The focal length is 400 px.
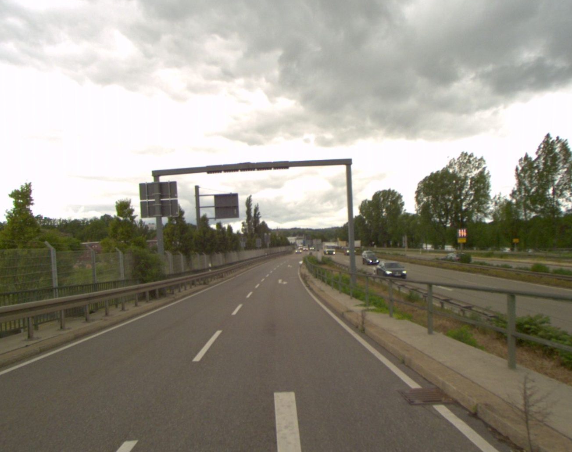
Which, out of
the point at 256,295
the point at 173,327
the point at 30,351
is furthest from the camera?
the point at 256,295

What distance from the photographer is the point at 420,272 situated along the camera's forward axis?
136 ft

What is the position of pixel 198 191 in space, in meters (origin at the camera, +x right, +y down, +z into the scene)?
(-8.87, -3.26, 39.53)

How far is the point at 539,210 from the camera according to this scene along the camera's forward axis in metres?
69.2

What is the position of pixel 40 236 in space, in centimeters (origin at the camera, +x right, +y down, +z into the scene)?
(-746, 32, 1169)

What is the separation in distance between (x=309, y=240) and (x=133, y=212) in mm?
37546

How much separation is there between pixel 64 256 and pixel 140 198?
11697 mm

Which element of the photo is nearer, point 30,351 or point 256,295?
point 30,351

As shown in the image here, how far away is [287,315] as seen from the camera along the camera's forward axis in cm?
1300

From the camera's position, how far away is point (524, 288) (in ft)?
90.1

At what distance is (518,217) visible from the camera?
252ft

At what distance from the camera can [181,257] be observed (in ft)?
86.6

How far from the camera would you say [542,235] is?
266 ft

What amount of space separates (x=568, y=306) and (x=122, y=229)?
2251 centimetres

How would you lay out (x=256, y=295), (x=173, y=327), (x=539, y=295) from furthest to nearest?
(x=539, y=295), (x=256, y=295), (x=173, y=327)

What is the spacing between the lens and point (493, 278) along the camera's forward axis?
34.1 meters

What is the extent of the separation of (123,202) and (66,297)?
928 cm

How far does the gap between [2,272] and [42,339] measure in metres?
3.23

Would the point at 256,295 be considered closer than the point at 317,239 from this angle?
Yes

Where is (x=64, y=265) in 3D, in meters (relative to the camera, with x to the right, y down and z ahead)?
(-6.81, 1.20, 11.77)

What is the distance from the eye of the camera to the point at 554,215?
6946 cm

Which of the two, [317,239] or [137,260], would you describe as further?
[317,239]

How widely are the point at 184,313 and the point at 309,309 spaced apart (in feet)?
15.0
